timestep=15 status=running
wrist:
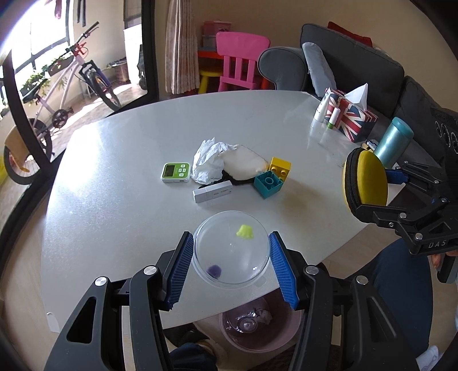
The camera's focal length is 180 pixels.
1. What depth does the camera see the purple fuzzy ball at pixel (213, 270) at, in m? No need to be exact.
0.12 metres.
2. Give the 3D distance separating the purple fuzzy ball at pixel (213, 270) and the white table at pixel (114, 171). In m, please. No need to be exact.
0.28 metres.
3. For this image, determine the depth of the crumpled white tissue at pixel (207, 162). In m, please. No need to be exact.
0.24 metres.
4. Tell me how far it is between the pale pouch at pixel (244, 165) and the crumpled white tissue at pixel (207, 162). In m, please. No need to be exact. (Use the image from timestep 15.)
0.07 metres.
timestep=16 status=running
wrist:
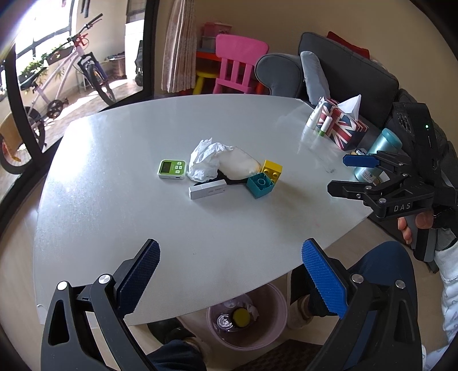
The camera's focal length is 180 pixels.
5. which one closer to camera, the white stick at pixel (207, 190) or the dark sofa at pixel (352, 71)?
The white stick.
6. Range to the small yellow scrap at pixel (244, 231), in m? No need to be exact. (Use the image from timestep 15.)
0.13 metres.
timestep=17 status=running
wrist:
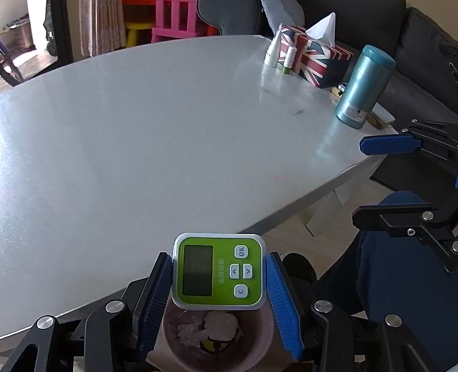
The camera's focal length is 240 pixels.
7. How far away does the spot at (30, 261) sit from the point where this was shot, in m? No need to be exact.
0.18 metres.
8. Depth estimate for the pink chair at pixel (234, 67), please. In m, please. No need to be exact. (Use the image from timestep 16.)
0.98 metres.
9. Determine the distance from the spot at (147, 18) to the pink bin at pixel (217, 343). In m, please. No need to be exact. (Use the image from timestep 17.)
1.65 metres.
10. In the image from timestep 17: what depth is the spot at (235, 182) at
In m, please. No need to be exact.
0.29 metres.
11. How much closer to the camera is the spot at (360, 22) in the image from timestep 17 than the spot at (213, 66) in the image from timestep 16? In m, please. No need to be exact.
0.32 metres.
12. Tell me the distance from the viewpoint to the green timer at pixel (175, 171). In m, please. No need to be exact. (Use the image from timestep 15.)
0.27 metres.
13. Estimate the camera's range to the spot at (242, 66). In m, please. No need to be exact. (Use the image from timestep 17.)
0.50 metres.
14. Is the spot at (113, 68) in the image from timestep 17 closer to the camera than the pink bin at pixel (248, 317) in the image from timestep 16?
Yes.
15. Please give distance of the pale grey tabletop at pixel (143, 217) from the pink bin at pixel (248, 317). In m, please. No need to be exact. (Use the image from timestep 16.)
0.51 metres.
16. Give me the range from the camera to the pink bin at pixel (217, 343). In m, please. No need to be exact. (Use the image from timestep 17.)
0.51 metres.
